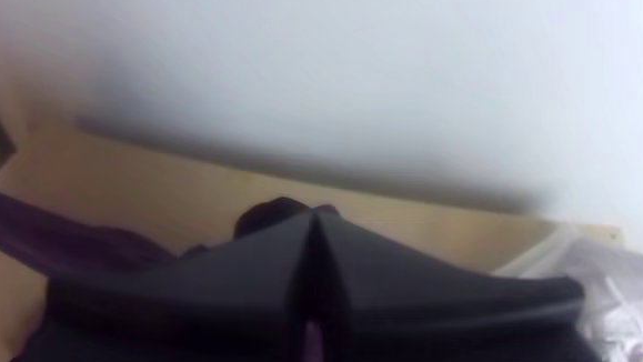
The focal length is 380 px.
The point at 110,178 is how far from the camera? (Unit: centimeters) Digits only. 61
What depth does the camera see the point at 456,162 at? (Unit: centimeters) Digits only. 61
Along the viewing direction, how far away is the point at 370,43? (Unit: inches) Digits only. 19
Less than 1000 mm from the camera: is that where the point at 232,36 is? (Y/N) Y
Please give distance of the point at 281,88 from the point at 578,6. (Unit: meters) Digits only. 0.46
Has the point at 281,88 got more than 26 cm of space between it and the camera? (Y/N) Y
